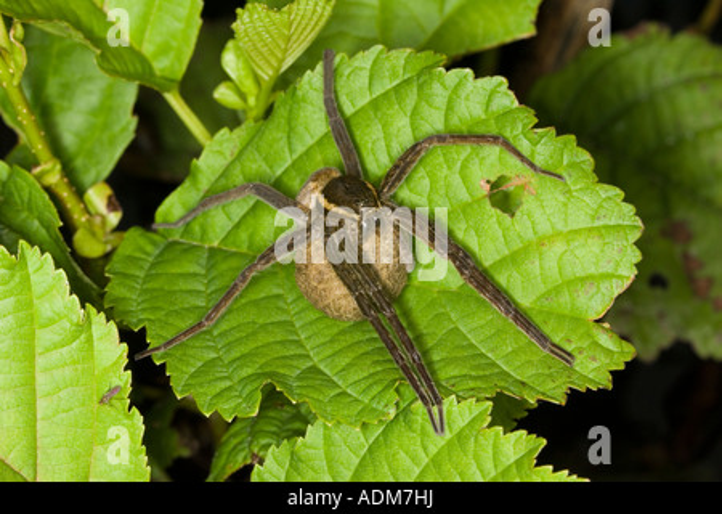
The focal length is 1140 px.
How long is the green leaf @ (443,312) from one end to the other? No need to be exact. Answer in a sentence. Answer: I'd say 6 cm.
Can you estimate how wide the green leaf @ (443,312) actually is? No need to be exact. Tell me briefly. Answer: roughly 4 cm
